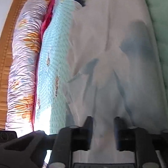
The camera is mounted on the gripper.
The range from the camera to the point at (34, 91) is 1180 mm.
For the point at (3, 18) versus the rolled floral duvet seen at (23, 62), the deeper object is the point at (3, 18).
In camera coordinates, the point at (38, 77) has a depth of 1132 mm.
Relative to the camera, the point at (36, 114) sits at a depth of 1082 mm.
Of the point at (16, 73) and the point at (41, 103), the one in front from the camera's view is the point at (41, 103).
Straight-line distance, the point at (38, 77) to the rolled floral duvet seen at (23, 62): 188 mm.
